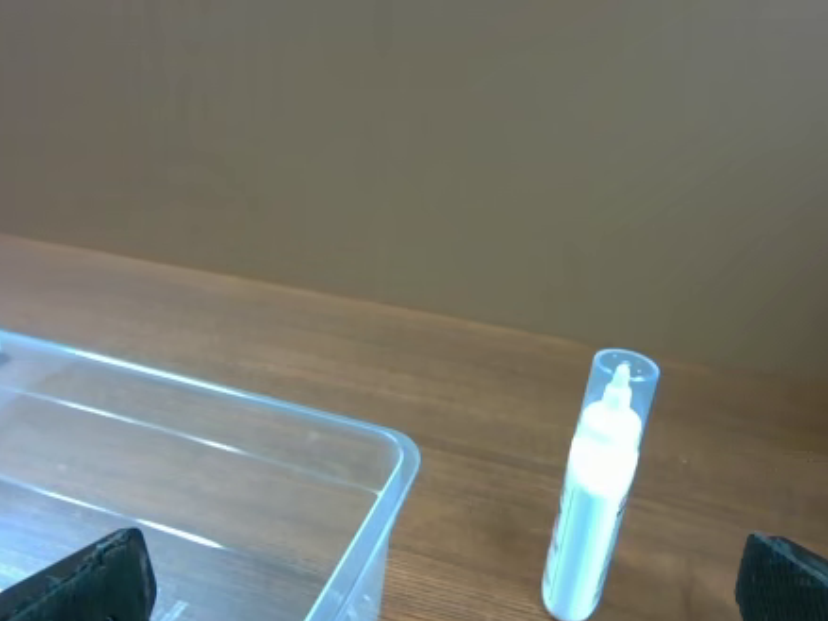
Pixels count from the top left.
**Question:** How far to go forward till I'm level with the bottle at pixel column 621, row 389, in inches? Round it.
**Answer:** About 6 in.

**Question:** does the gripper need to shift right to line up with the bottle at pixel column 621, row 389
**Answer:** Yes.

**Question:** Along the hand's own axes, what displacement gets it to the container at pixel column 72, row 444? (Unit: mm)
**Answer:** Left: 251 mm; down: 153 mm; forward: 252 mm.

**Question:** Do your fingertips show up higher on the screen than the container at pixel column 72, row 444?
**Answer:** No.

